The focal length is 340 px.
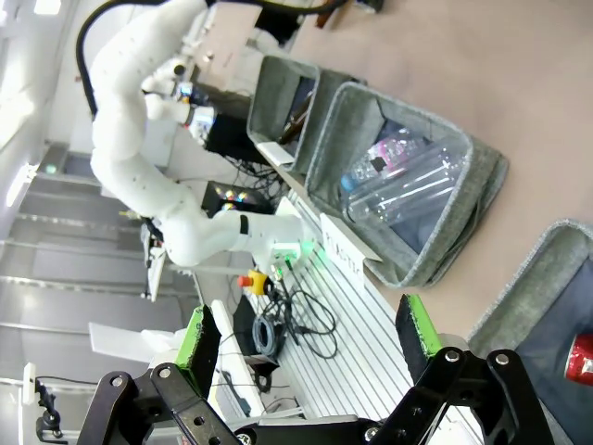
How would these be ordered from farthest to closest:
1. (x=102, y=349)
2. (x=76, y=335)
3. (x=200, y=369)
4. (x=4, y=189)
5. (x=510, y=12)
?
(x=4, y=189), (x=76, y=335), (x=102, y=349), (x=510, y=12), (x=200, y=369)

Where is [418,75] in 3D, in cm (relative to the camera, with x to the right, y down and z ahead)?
(21.1, -26.7, 51.9)

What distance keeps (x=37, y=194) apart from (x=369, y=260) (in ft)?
14.031

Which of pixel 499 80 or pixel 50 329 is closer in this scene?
pixel 499 80

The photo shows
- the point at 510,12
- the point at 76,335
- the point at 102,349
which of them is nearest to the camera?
the point at 510,12

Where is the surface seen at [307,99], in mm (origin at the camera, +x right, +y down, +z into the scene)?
(25, -299, 740)

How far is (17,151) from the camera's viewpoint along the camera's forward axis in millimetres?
2931

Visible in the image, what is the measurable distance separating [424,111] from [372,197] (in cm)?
21.1

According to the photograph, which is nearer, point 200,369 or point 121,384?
point 121,384

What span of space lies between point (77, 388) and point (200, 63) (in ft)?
8.776

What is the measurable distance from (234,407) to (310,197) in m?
0.803

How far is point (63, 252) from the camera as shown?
2925 millimetres

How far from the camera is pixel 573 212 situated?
304mm

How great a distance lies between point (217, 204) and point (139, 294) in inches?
58.67

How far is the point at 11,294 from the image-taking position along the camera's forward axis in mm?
2289

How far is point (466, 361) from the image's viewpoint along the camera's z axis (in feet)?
0.337

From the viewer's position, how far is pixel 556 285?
0.303 m

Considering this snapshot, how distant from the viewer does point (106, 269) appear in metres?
3.091

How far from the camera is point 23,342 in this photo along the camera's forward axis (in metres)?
2.091

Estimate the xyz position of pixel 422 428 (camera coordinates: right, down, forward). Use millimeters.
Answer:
(34, 53, 76)

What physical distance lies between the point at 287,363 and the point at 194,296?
2.732m

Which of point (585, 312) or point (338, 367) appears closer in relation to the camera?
point (585, 312)

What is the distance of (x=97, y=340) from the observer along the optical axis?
1.086m
